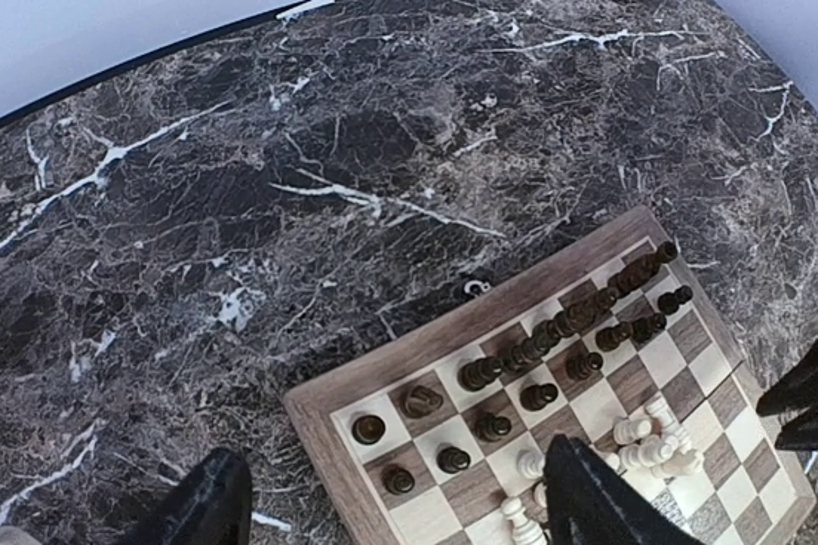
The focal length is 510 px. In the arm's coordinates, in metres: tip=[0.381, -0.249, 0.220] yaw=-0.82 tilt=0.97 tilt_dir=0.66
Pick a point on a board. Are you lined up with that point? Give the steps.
Board: pixel (750, 496)
Spot straight below the gripper: (358, 478)
Offset right in the image ≈ 0.266 m
Offset up in the image ≈ -0.050 m
Image right, in the arm's axes = (cos(yaw), sin(yaw)) = (cos(-0.82), sin(-0.82)) = (0.682, -0.731)
Image up, in the arm's axes = (-sin(yaw), cos(yaw)) = (0.731, 0.682)
Move = offset right * image right + offset up * image up = 0.266 * (0.682, -0.731) + (-0.050) * (0.731, 0.682) = (0.145, -0.229) m
New position = tip + move = (0.381, -0.249) + (0.145, -0.229) = (0.526, -0.478) m
Length of the move = sqrt(0.145^2 + (-0.229)^2) = 0.271 m
Lined up (within 0.02 m)? 0.271 >= 0.02, so no
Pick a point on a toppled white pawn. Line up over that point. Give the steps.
Toppled white pawn: pixel (629, 430)
Spot straight below the gripper: (358, 478)
Offset right in the image ≈ 0.161 m
Offset up in the image ≈ 0.016 m
Image right, in the arm's axes = (cos(yaw), sin(yaw)) = (cos(-0.82), sin(-0.82)) = (0.682, -0.731)
Image up, in the arm's axes = (-sin(yaw), cos(yaw)) = (0.731, 0.682)
Move = offset right * image right + offset up * image up = 0.161 * (0.682, -0.731) + 0.016 * (0.731, 0.682) = (0.121, -0.107) m
New position = tip + move = (0.381, -0.249) + (0.121, -0.107) = (0.502, -0.356) m
Length of the move = sqrt(0.121^2 + (-0.107)^2) = 0.162 m
Already lined up (within 0.02 m)? 0.162 >= 0.02, so no
